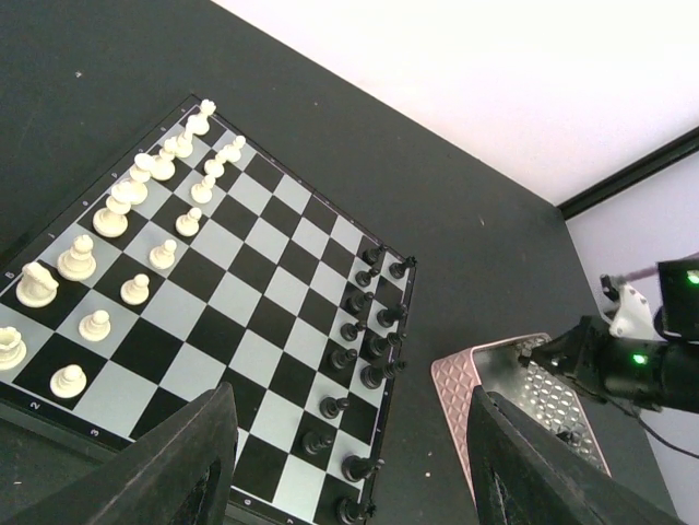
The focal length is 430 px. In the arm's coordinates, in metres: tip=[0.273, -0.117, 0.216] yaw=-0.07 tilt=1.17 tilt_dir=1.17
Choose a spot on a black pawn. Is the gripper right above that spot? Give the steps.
Black pawn: at (372, 376)
Going straight down, the gripper lands at: (133, 495)
Gap right in the picture ≈ 0.156 m
Gap up in the picture ≈ 0.097 m
Picture right, in the arm's axes = (cos(yaw), sin(yaw)) = (cos(-0.07), sin(-0.07)) = (0.998, -0.070)
Picture up, in the arm's axes = (-sin(yaw), cos(yaw)) = (0.070, 0.998)
Move = gap right × picture right + gap up × picture up = 0.156 × (0.998, -0.070) + 0.097 × (0.070, 0.998) = (0.162, 0.086) m
Goal = tip + move = (0.273, -0.117) + (0.162, 0.086) = (0.435, -0.031) m
Length of the move = √(0.162² + 0.086²) = 0.183 m
Lined up (within 0.02 m)? 0.183 ≥ 0.02, so no
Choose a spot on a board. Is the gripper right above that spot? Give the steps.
Board: at (248, 312)
Going straight down, the gripper lands at: (133, 495)
Gap right in the picture ≈ 0.046 m
Gap up in the picture ≈ 0.122 m
Picture right, in the arm's axes = (cos(yaw), sin(yaw)) = (cos(-0.07), sin(-0.07)) = (0.998, -0.070)
Picture up, in the arm's axes = (-sin(yaw), cos(yaw)) = (0.070, 0.998)
Move = gap right × picture right + gap up × picture up = 0.046 × (0.998, -0.070) + 0.122 × (0.070, 0.998) = (0.054, 0.119) m
Goal = tip + move = (0.273, -0.117) + (0.054, 0.119) = (0.327, 0.002) m
Length of the move = √(0.054² + 0.119²) = 0.131 m
Lined up (within 0.02 m)? 0.131 ≥ 0.02, so no
